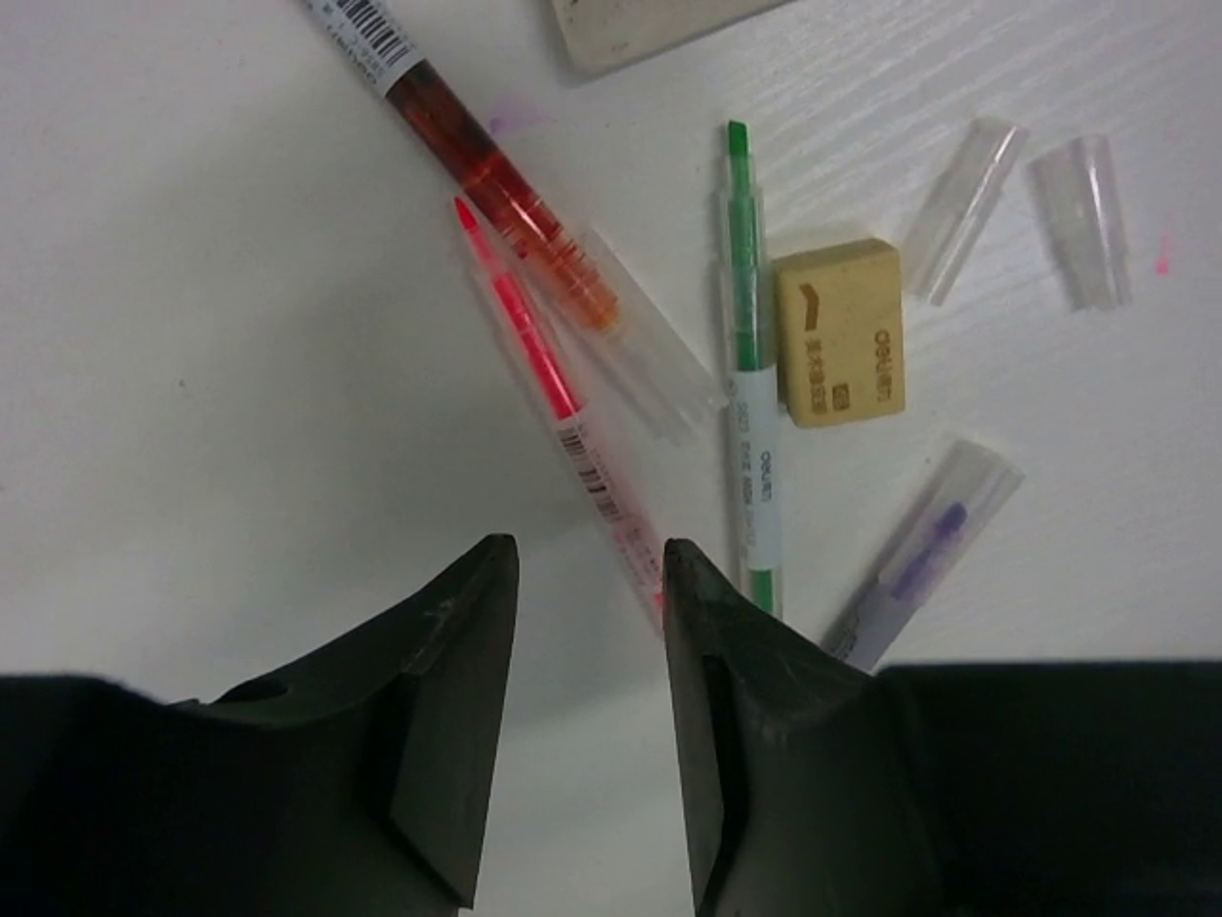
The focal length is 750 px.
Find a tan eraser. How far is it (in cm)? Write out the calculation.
Pixel: (837, 295)
Edges: (835, 248), (850, 421)
Size in pixels = √((850 − 835)² + (421 − 248)²) = 174 px
Actual size ≈ 3.4 cm
Distance from the camera = focal length × actual size ÷ size in pixels = 750 × 3.4 ÷ 174 = 14.7 cm
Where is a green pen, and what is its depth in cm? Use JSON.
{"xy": [745, 281], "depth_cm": 14.5}
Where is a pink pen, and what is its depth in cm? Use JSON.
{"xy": [537, 352], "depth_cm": 15.1}
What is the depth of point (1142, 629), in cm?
19.1
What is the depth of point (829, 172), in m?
0.137
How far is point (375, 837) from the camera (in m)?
0.066
